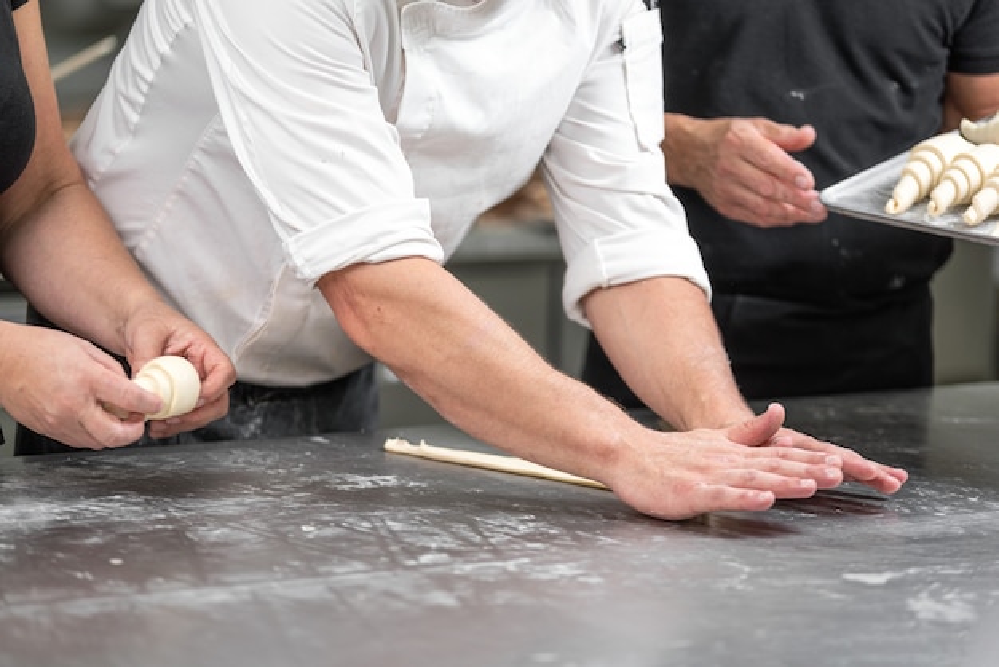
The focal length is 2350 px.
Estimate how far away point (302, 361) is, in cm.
222.5
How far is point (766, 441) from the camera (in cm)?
193.1
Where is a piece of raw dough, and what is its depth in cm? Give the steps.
Location: (485, 461)
Edges: (385, 442), (607, 487)
Size in the image = √((607 − 385)² + (487 − 442)²) = 227 px
Actual size ≈ 20.0 cm
Distance = focal length × actual size ÷ size in the image = 2350 × 20.0 ÷ 227 = 207.0 cm
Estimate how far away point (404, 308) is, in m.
1.909
